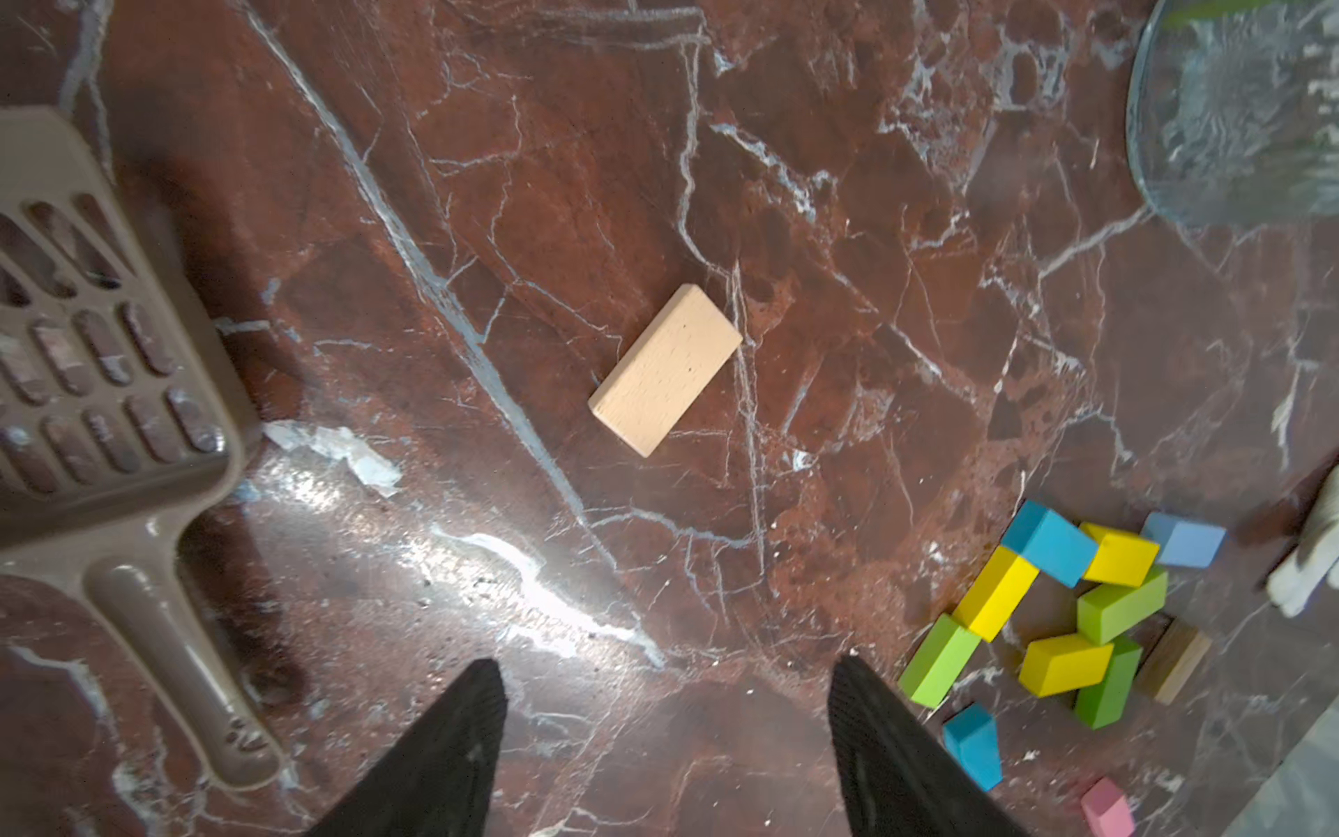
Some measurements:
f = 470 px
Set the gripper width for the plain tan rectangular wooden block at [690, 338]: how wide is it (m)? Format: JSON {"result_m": 0.031}
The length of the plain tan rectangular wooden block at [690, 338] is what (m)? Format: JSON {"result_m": 0.059}
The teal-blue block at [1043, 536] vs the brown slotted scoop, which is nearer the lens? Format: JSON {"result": "brown slotted scoop"}
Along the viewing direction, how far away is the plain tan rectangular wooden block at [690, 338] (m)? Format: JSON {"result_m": 0.178}
